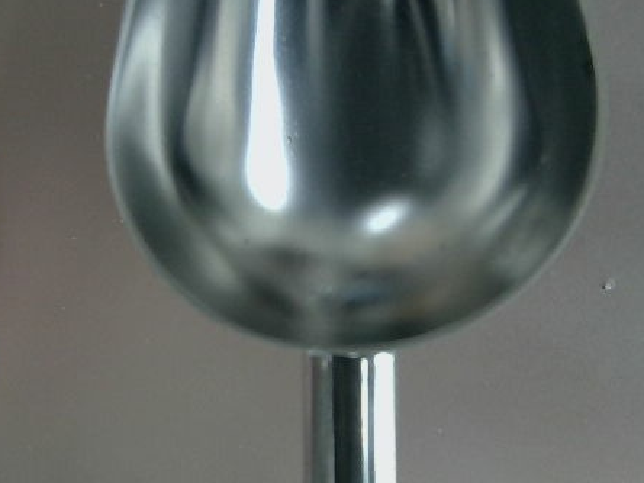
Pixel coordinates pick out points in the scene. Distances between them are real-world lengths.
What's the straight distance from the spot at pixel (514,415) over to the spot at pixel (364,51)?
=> They're about 34.3 cm apart.
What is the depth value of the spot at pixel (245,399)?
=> Looks like 40.1 cm.
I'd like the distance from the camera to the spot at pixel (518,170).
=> 13.3 cm.
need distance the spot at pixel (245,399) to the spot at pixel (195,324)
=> That's roughly 6.0 cm.
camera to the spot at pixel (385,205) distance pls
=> I'd say 13.1 cm.
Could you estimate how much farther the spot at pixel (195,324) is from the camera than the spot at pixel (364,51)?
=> The spot at pixel (195,324) sits 24.1 cm further back.
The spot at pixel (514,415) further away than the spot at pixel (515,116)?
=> yes
